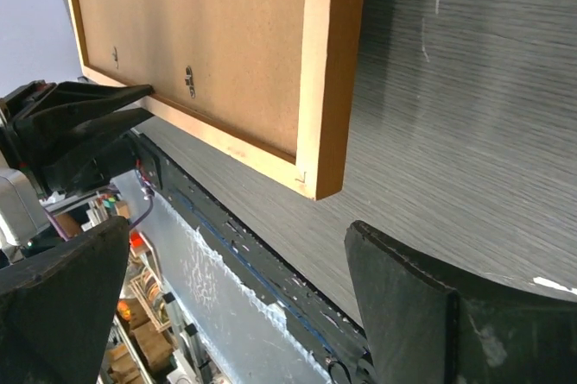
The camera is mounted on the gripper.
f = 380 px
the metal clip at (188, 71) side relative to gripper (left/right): Left.
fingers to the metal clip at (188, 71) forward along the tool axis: 16 centimeters.
